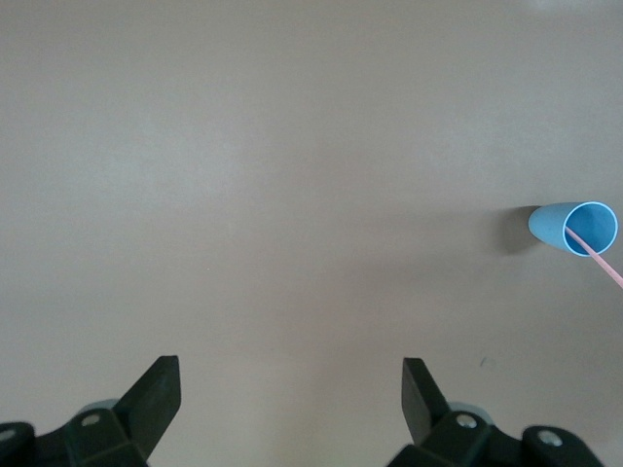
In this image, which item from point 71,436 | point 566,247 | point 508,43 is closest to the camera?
point 71,436

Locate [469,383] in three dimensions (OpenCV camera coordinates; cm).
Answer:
(27.3, 25.8, 66.1)

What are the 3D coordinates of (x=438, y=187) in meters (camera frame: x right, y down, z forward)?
(0.200, -0.081, 0.608)

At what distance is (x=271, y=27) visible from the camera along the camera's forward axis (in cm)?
56.5

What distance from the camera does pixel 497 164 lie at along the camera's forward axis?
1.987ft

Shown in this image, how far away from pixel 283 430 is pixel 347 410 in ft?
0.386

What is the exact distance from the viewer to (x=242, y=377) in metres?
0.646

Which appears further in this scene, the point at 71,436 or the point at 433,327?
the point at 433,327

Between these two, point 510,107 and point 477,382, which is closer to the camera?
point 510,107

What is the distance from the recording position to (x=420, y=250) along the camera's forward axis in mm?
623

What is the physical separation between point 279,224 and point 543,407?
574mm

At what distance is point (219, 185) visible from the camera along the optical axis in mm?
597

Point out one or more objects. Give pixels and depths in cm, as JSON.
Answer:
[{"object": "cup", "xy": [548, 223], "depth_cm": 55.9}, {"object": "chopstick", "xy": [599, 258], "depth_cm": 49.2}]

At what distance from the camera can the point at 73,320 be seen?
62.3 cm

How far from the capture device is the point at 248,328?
63.4 centimetres

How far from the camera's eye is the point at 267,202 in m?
0.604

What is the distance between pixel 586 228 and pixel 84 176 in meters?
0.780

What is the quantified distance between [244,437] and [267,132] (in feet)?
1.721
